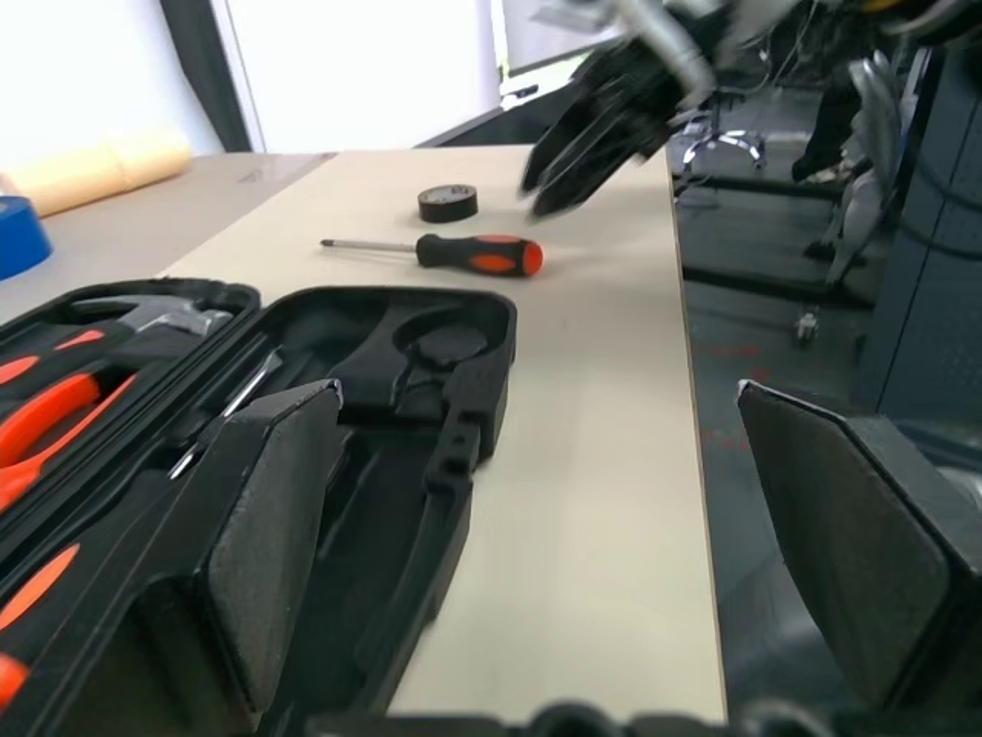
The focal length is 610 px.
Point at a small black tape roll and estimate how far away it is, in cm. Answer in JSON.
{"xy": [448, 203], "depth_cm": 49.0}
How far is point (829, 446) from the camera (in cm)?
7.6
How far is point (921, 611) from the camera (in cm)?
6.1
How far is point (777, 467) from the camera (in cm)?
9.0
